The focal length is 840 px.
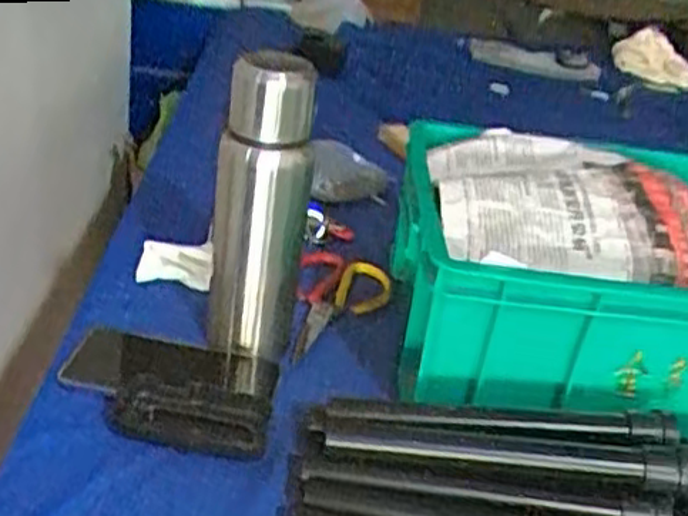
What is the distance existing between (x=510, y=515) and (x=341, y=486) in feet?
0.365

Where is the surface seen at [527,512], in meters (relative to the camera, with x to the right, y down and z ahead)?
(0.119, 0.165, 0.554)

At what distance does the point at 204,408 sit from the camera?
1.981 ft

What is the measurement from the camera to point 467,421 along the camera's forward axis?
590 mm

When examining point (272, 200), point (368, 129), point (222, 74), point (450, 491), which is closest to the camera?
point (450, 491)

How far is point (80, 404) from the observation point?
0.604 metres

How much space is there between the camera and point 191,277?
75.0 cm

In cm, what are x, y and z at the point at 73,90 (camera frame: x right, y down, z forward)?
(-42.0, -26.0, 129.6)

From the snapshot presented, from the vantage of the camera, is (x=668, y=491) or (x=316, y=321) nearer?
(x=668, y=491)

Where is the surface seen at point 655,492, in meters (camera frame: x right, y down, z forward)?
(0.206, 0.155, 0.568)

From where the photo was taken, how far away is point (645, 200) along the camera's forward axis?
0.688 meters

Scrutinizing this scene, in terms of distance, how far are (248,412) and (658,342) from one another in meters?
0.295

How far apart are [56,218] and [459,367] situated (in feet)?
2.873

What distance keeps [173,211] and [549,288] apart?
0.707 m

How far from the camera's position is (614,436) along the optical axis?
583 millimetres

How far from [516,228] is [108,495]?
34.6cm

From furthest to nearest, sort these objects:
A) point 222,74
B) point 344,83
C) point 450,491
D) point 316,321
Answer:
1. point 344,83
2. point 222,74
3. point 316,321
4. point 450,491

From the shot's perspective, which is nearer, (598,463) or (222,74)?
(598,463)

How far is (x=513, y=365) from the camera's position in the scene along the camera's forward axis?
629 millimetres

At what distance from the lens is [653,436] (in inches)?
23.18

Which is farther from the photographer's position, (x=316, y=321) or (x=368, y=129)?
(x=368, y=129)

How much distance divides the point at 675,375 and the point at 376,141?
0.567m

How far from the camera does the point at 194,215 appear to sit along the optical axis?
113.3cm
